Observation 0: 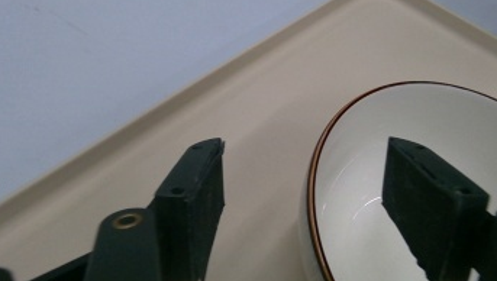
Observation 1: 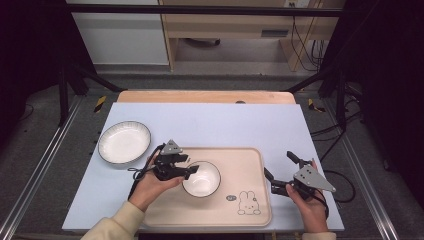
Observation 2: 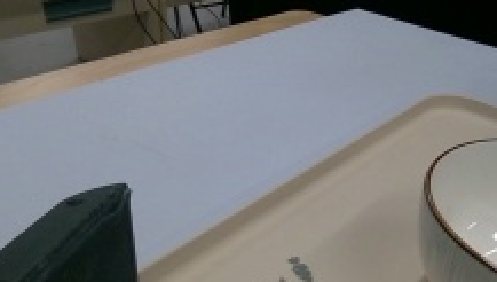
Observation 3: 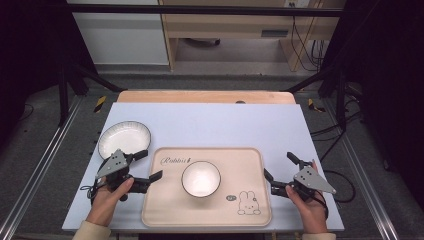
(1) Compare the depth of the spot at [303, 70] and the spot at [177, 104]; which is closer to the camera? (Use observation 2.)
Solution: the spot at [177, 104]
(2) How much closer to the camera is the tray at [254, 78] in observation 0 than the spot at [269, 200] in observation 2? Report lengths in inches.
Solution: 3.0 in
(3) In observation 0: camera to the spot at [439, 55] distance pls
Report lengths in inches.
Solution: 9.4 in
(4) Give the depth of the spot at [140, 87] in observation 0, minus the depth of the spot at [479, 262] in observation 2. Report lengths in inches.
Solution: 1.5 in
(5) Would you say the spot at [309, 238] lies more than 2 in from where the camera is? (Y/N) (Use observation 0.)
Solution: Y
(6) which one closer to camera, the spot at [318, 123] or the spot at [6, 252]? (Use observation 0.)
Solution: the spot at [6, 252]
